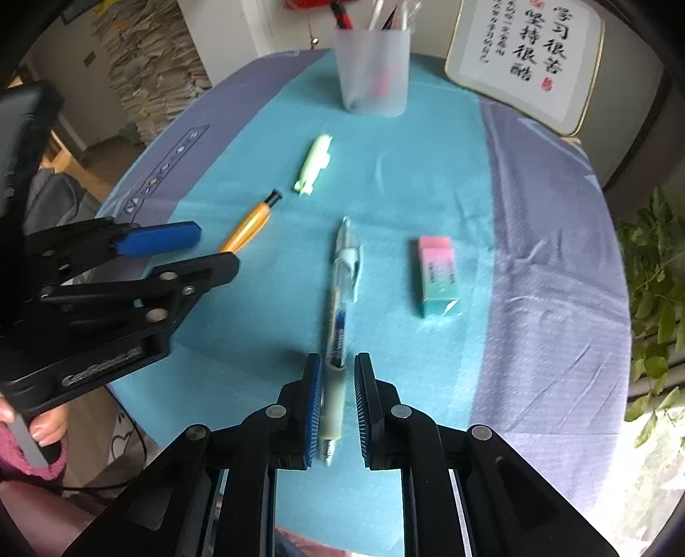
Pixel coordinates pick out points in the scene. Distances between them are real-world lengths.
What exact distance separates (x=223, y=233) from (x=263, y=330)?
82mm

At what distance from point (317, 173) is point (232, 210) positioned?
0.229ft

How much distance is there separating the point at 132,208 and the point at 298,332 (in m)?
0.24

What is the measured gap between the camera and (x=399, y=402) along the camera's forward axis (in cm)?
8.5

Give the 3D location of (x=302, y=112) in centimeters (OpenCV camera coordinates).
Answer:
(-4.1, -19.2, 23.1)

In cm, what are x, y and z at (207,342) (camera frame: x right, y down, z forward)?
(-8.1, 3.0, 14.4)

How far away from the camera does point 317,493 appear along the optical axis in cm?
10.6

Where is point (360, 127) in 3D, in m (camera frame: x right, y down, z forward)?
(0.018, -0.152, 0.209)

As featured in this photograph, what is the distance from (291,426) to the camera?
0.07 meters

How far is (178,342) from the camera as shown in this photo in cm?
14.6

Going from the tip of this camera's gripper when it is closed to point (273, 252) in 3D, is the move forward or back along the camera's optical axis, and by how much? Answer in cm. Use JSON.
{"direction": "forward", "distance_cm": 3.3}

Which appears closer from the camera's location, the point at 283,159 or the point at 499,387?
the point at 499,387

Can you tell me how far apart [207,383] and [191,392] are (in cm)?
1.4

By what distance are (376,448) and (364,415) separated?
14mm

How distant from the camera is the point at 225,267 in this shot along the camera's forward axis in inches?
5.28

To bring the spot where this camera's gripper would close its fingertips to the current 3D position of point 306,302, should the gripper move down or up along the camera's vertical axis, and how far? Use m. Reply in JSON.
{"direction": "up", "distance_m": 0.031}

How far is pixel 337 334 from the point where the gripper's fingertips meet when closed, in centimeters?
1.6

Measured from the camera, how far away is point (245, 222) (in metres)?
0.16

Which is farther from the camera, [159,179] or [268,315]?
[159,179]

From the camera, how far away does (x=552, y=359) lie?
11.6cm

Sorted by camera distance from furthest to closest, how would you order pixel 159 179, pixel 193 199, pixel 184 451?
pixel 159 179
pixel 193 199
pixel 184 451

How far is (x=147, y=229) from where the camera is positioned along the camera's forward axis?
0.414 feet

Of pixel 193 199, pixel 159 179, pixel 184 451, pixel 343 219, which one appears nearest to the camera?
pixel 184 451

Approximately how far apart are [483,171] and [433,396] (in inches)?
6.89

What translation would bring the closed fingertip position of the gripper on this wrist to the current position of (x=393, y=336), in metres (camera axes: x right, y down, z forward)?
(0.027, -0.014, 0.006)

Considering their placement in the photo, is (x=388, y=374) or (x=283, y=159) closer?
(x=388, y=374)

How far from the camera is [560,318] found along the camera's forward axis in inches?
4.86
